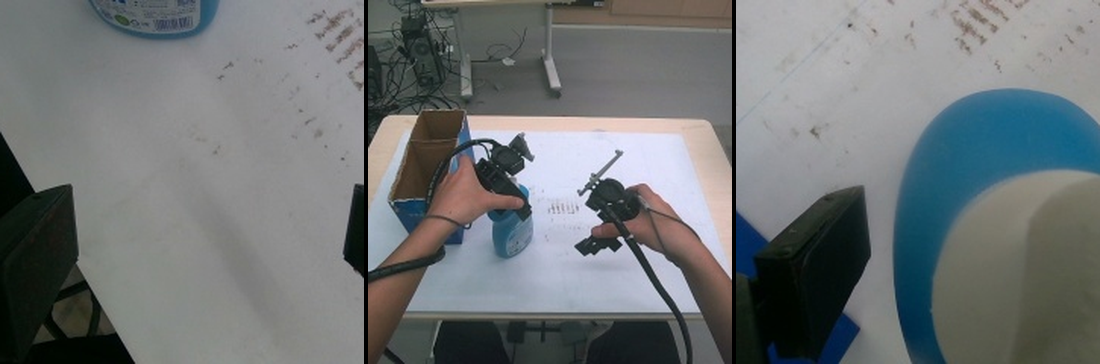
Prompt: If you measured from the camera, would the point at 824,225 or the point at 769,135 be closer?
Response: the point at 824,225

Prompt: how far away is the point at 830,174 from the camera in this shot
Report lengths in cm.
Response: 23.3 centimetres

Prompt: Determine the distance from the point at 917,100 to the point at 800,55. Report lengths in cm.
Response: 8.4 centimetres

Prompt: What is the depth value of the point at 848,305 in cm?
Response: 23.5 centimetres

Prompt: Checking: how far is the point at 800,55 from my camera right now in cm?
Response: 23.4 centimetres

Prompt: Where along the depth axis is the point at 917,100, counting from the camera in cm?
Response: 22.6 centimetres

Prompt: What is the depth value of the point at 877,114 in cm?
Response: 22.9 centimetres

